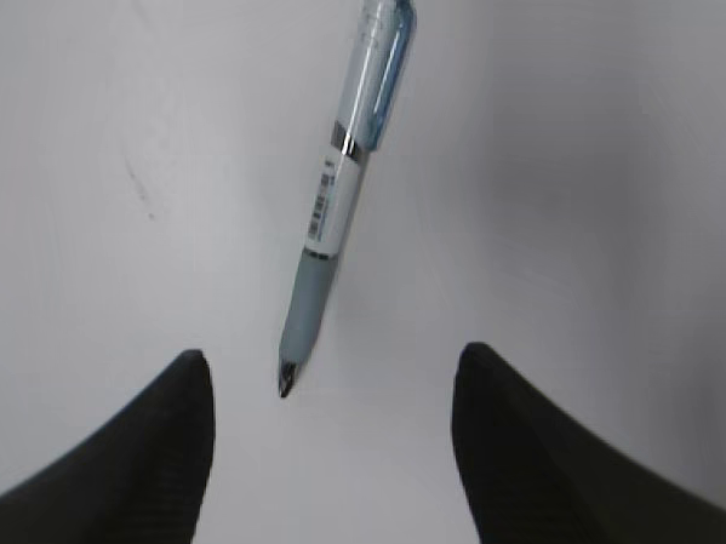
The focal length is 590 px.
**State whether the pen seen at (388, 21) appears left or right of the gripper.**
right

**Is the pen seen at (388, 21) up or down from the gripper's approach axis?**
up

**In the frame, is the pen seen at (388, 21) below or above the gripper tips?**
above

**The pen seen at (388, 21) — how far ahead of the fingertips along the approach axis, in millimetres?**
80

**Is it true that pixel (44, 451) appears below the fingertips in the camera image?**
yes

